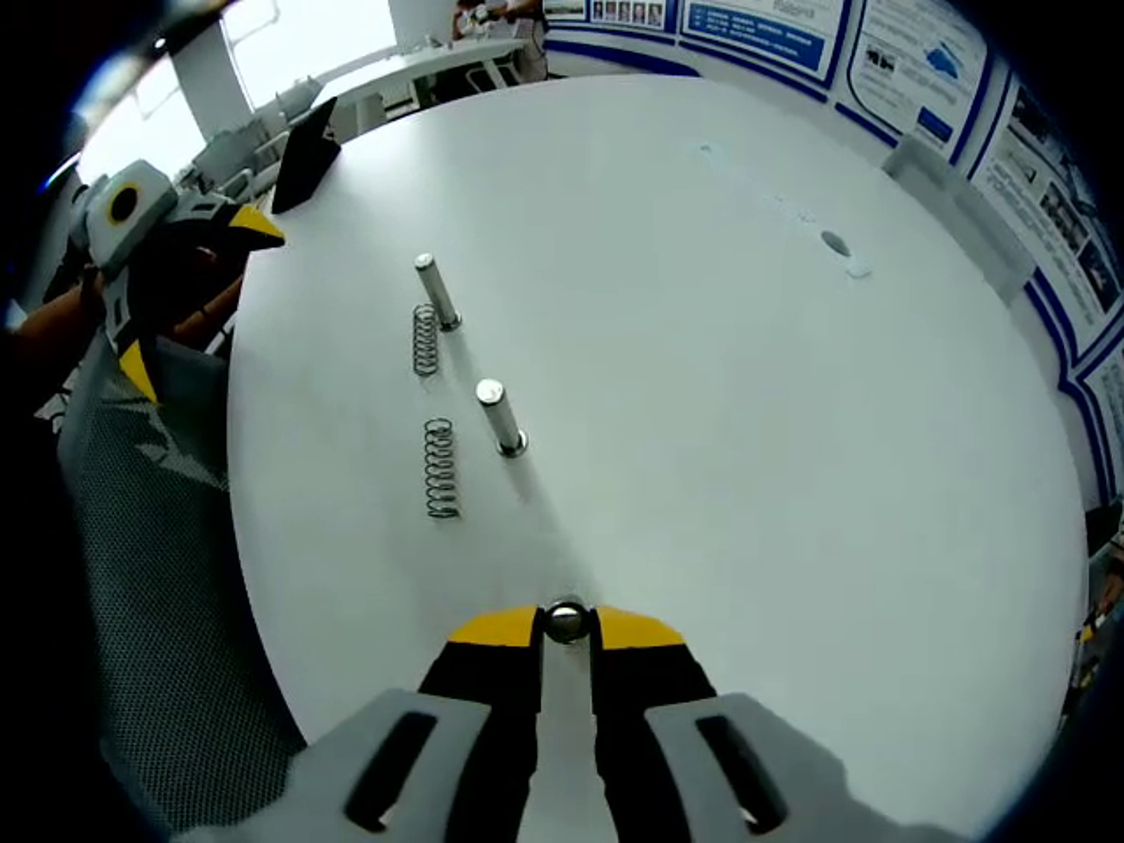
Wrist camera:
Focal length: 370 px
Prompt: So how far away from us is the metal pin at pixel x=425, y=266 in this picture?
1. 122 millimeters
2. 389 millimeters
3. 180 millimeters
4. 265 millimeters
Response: 3

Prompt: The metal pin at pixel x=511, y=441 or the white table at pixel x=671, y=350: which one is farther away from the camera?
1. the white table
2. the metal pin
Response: 1

